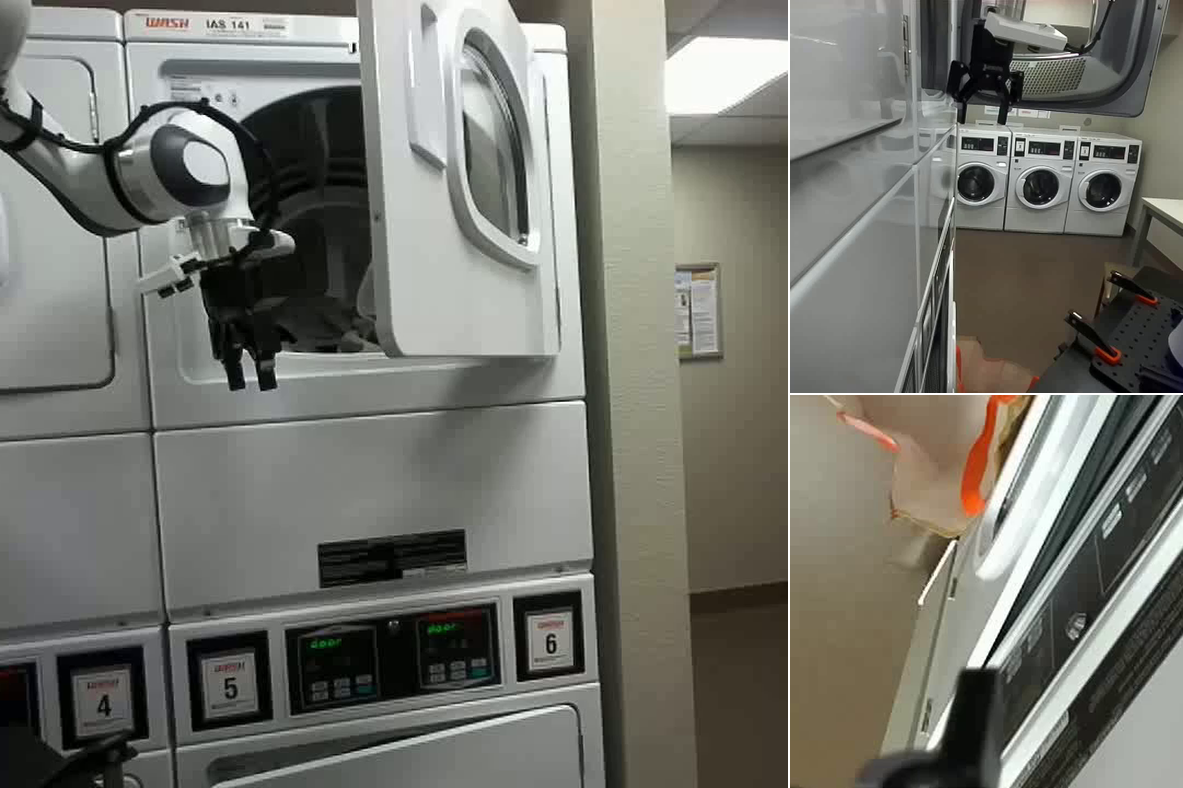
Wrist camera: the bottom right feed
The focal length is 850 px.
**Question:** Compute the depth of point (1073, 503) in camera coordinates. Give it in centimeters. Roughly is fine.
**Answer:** Looks like 74 cm.

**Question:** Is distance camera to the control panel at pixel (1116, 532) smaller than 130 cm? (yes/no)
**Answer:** Yes.

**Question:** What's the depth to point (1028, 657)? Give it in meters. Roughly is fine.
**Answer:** I'd say 0.67 m.

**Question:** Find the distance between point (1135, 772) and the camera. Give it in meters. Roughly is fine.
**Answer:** It's roughly 0.40 m from the lens.

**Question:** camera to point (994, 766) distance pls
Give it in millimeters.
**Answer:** 142 mm, roughly.

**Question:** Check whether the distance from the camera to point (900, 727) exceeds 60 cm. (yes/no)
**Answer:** Yes.

